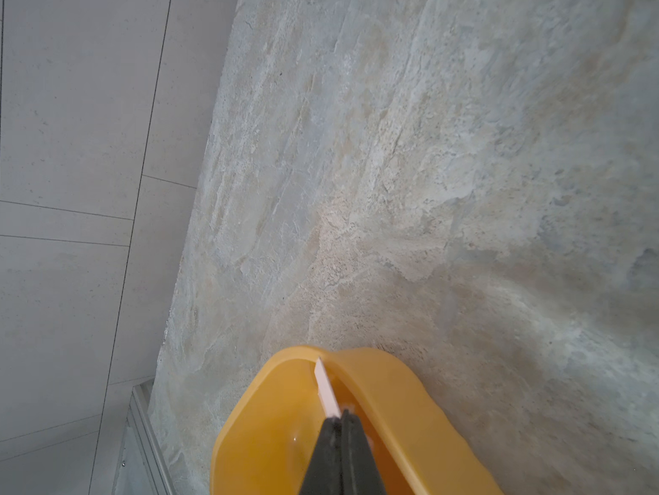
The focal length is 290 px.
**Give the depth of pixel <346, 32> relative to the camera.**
The distance between the lens and pixel <346, 32> is 8.7in.

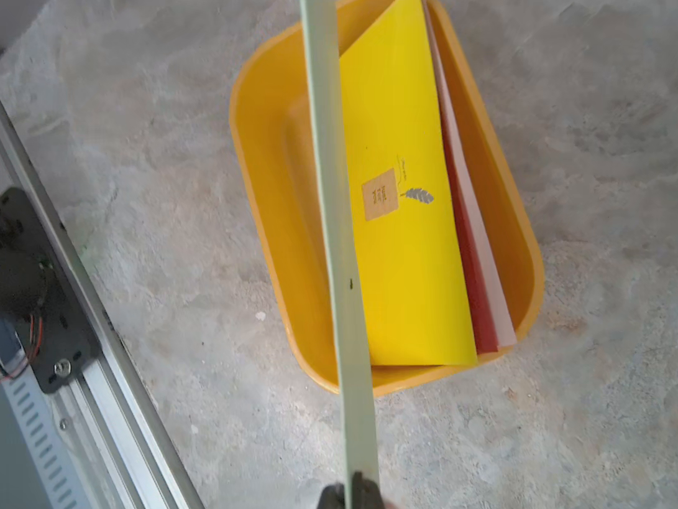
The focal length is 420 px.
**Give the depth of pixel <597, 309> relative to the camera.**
The distance between the lens and pixel <597, 309> is 11.4in.

